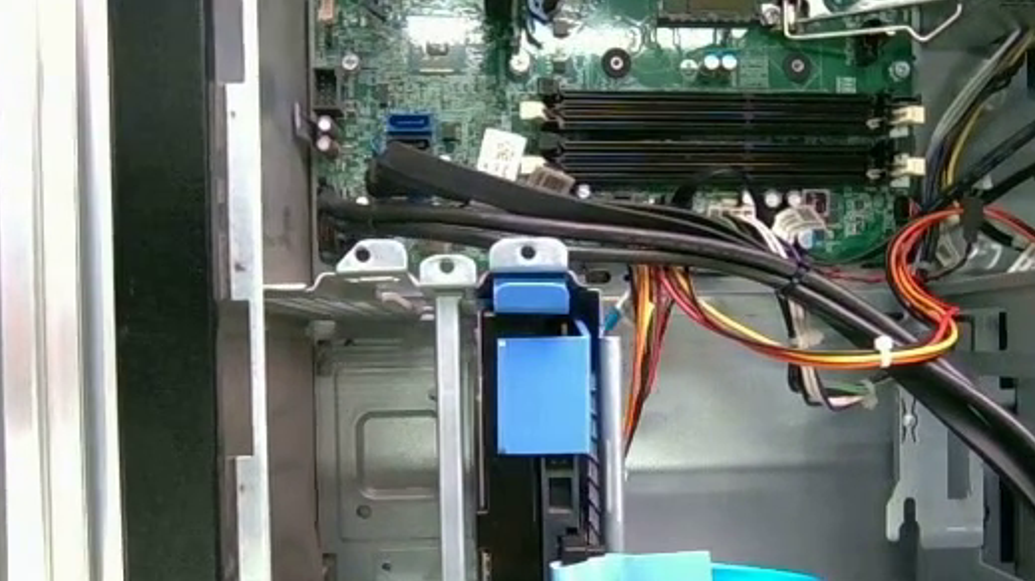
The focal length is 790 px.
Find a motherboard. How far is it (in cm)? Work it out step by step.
Pixel: (590, 22)
Endpoints: (313, 72), (912, 72)
Apparent size = 912 - 313 = 599 px
Real size ~ 24.3 cm
Depth = focal length * real size / apparent size = 790 * 24.3 / 599 = 32.0 cm
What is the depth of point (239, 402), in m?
0.163
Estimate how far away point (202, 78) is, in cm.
15.4
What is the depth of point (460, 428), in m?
0.180
